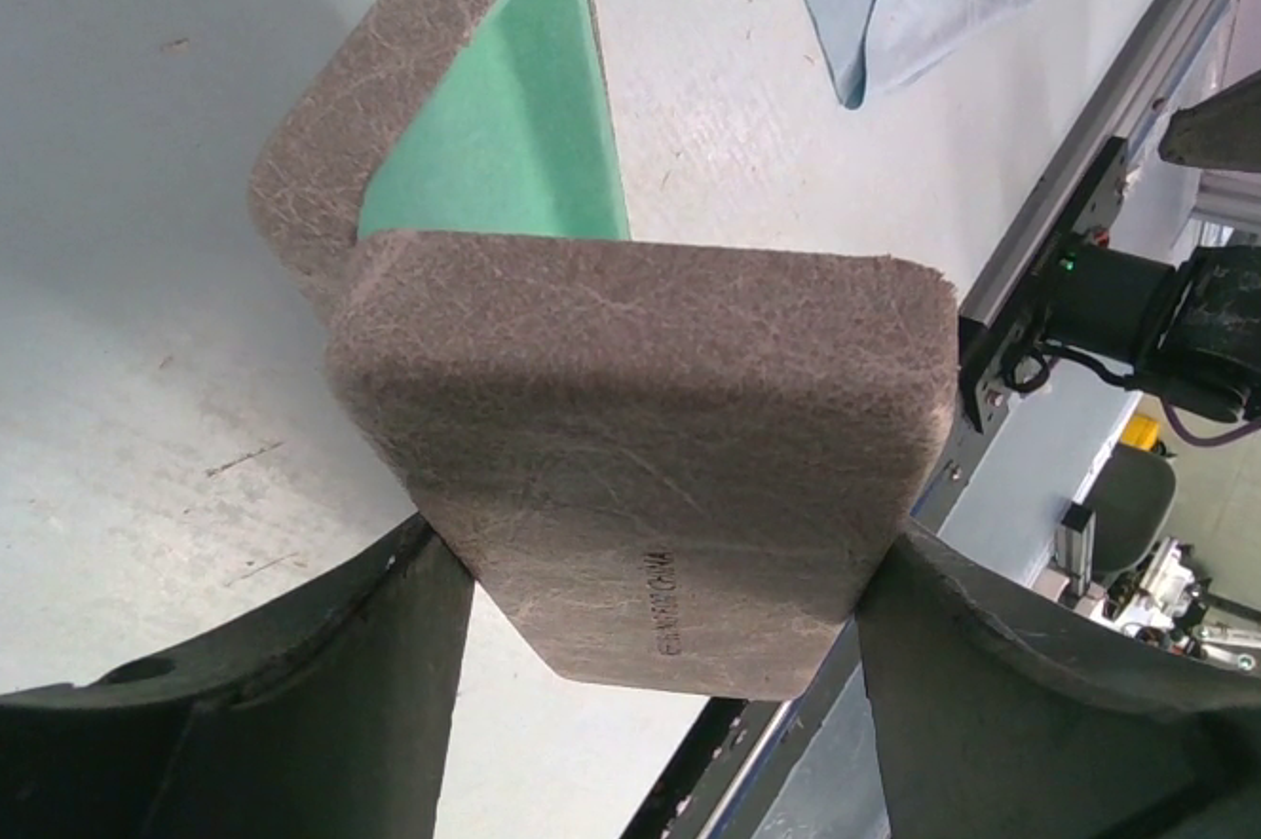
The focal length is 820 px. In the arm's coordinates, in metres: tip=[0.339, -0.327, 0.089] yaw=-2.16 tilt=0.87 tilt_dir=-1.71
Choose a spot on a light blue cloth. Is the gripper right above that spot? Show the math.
Light blue cloth: at (899, 2)
Going straight down, the gripper lands at: (662, 506)
Gap right in the picture: about 0.197 m
Gap up in the picture: about 0.068 m
Picture right, in the arm's axes = (cos(yaw), sin(yaw)) = (cos(-2.16), sin(-2.16)) = (-0.556, -0.831)
Picture up, in the arm's axes = (-sin(yaw), cos(yaw)) = (0.831, -0.556)
Move = gap right * picture right + gap up * picture up = 0.197 * (-0.556, -0.831) + 0.068 * (0.831, -0.556) = (-0.053, -0.202) m
Goal = tip + move = (0.339, -0.327) + (-0.053, -0.202) = (0.286, -0.529) m
Distance to move = sqrt((-0.053)^2 + (-0.202)^2) = 0.209 m
Lined up (within 0.02 m)? 0.209 >= 0.02, so no
